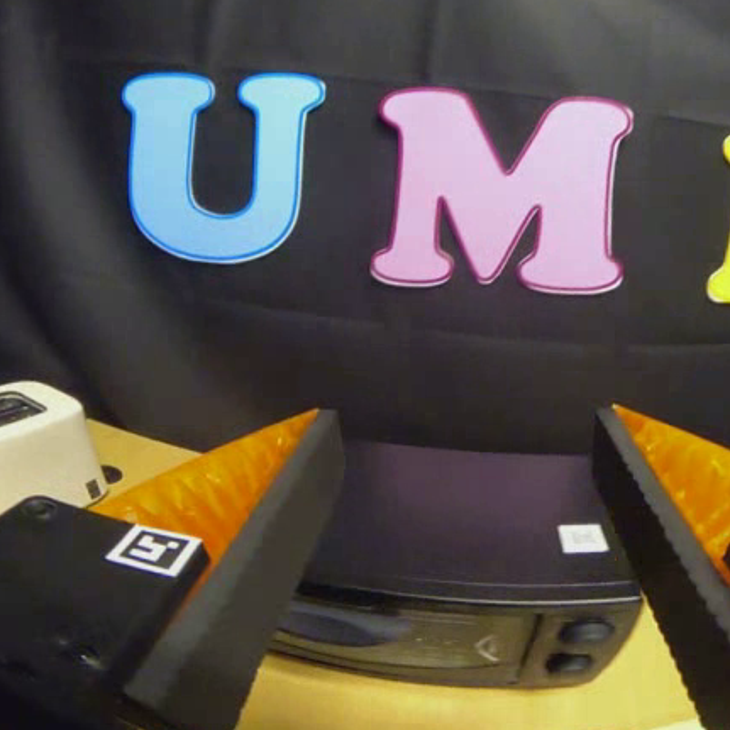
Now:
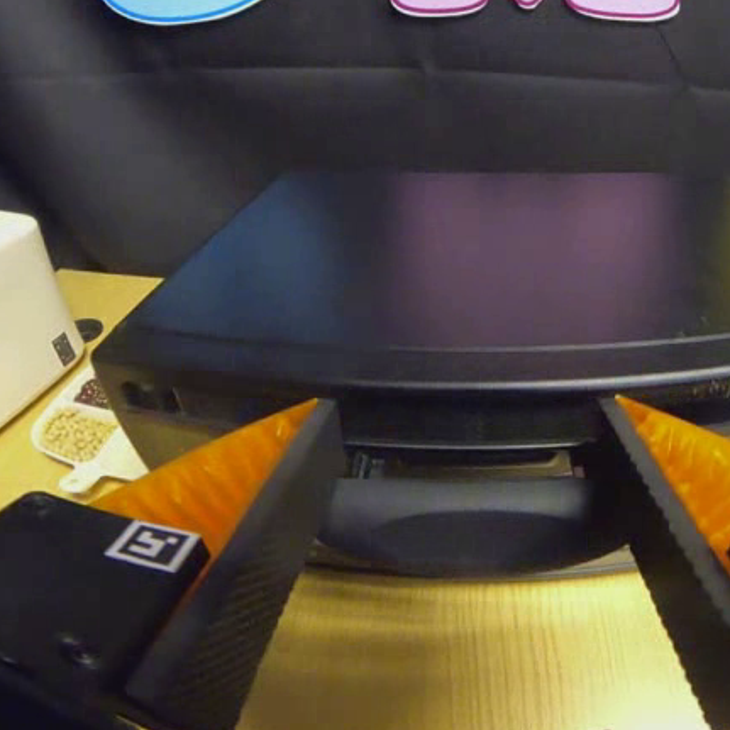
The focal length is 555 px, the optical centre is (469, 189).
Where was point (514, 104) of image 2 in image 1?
[468, 358]
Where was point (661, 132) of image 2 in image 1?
[599, 382]
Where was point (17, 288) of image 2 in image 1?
[67, 452]
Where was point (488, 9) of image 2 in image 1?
[452, 282]
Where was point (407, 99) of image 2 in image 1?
[379, 347]
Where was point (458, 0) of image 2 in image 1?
[426, 274]
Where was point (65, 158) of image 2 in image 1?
[101, 342]
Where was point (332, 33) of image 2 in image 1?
[325, 281]
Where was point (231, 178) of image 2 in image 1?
[232, 388]
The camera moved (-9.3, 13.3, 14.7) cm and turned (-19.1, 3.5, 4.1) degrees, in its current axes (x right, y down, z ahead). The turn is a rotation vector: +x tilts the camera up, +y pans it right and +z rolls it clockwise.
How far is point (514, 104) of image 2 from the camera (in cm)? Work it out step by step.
Same point in image 1: (468, 358)
Lens distortion: too large to triangulate
Estimated depth: about 66.4 cm
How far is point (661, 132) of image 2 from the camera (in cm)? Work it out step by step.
Same point in image 1: (599, 382)
Lens distortion: too large to triangulate
Estimated depth: about 69.8 cm
